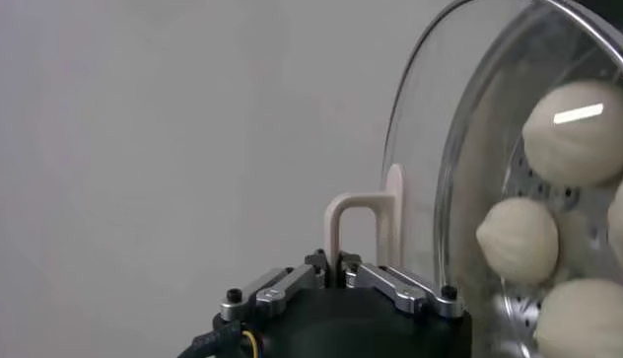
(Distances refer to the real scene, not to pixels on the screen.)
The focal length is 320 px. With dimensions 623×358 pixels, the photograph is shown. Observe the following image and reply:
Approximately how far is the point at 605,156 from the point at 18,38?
0.80m

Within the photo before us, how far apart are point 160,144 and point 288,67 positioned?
25.4 cm

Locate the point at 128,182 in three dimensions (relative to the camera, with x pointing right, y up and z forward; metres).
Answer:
(-0.311, -0.007, 0.550)

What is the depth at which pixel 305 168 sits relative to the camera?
54.8cm

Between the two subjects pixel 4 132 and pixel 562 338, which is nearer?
pixel 562 338

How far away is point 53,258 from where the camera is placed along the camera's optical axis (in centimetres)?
54.5

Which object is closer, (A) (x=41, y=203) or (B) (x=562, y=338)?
(B) (x=562, y=338)

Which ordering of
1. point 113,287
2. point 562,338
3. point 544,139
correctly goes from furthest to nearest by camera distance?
1. point 113,287
2. point 544,139
3. point 562,338

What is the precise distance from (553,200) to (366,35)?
39.4cm

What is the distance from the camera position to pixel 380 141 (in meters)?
0.55

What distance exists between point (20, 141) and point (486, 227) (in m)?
0.71

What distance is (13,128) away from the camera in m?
0.55

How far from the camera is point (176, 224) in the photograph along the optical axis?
547 mm

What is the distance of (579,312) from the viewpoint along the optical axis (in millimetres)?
203

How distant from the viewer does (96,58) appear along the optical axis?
55.2 centimetres

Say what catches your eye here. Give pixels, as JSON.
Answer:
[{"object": "glass lid", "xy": [459, 145]}]

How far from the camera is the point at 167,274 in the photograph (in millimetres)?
542

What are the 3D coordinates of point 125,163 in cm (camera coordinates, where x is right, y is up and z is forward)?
(-31.6, 2.7, 55.0)
